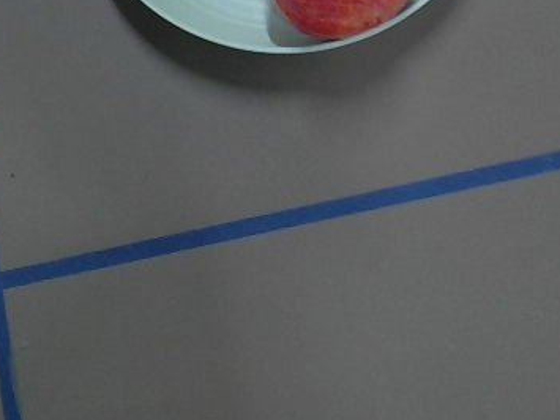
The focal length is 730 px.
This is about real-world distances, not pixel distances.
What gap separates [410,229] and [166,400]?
0.162m

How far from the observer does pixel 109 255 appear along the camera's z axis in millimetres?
403

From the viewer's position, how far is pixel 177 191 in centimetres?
40.6

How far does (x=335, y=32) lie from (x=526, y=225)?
0.149 meters

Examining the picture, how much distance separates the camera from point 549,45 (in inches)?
16.34

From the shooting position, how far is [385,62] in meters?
0.412

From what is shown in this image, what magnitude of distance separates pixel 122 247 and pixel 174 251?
0.097 feet

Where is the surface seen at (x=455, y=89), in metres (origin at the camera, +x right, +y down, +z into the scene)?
(0.097, -0.067, 0.413)

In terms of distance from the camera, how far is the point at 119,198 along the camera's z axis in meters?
0.405

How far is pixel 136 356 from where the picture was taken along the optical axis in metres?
0.401

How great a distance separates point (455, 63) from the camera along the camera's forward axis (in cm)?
41.3

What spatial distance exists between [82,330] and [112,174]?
8.8cm

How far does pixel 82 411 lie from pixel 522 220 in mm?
261

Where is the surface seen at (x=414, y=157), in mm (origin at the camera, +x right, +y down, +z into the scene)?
(73, -30, 410)

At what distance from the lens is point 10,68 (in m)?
0.406

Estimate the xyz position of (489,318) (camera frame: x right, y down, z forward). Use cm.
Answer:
(11.1, 5.7, 40.7)

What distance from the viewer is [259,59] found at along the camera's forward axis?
410 millimetres

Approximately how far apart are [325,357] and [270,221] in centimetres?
7.8
